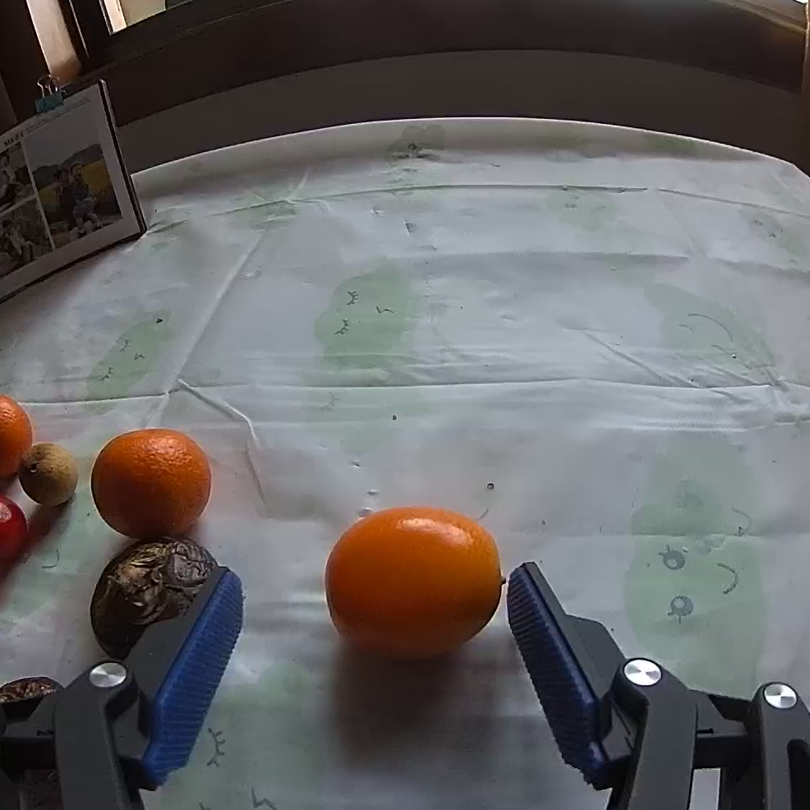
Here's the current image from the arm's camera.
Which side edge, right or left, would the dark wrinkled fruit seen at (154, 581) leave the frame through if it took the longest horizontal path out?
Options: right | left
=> right
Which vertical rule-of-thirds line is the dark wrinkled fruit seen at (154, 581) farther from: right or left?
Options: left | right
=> right
